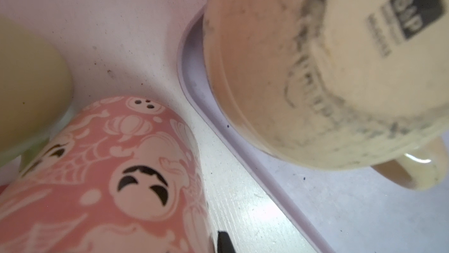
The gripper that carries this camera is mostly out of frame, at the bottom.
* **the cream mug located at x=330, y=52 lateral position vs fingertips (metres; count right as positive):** 0.031
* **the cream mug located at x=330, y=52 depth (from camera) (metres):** 0.053
